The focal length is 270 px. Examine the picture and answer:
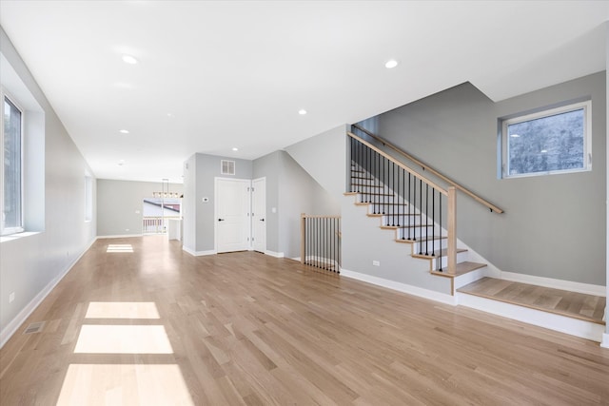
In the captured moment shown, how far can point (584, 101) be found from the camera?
3170 millimetres

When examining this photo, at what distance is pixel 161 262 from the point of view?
601cm

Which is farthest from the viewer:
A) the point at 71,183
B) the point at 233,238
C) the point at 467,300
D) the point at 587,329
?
the point at 233,238

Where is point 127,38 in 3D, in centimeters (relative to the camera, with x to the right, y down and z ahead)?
(-154, -143, 232)

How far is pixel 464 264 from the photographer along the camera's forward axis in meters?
3.89

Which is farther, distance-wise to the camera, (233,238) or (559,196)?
(233,238)

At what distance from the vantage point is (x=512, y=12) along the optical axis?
2.05 m

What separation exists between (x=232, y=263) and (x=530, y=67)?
568 cm

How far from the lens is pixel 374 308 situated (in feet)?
10.4

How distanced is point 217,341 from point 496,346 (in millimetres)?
2411

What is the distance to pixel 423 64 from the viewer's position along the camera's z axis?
2.76 m

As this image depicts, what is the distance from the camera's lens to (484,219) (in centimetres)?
397

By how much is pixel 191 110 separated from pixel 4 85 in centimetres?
189

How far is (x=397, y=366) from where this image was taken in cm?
200

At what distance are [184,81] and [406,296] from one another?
3879mm

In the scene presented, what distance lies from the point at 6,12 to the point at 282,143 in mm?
4299

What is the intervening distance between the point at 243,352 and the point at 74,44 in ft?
10.1

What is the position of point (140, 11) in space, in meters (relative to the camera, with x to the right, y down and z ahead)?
(-1.24, -1.44, 2.01)

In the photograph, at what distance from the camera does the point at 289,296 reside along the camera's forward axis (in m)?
3.61

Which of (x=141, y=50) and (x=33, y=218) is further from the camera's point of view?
(x=33, y=218)

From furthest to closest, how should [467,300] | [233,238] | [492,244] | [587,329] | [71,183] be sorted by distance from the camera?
[233,238] > [71,183] > [492,244] > [467,300] > [587,329]

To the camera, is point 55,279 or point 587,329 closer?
point 587,329

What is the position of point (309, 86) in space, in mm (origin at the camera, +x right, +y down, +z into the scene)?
(64, -1432, 3262)
